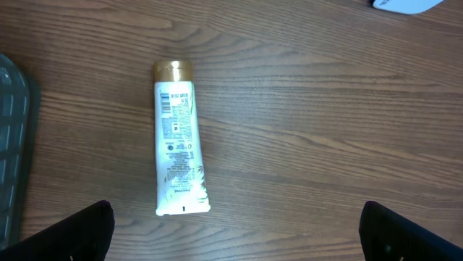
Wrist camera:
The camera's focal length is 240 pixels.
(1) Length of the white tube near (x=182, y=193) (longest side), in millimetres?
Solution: approximately 210 mm
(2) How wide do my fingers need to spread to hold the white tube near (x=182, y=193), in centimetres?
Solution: approximately 5.7 cm
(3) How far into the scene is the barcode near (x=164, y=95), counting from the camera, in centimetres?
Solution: approximately 29.0 cm
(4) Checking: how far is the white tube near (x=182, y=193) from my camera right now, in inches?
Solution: approximately 12.8 in
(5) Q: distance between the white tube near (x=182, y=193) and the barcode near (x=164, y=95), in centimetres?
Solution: approximately 13.5 cm
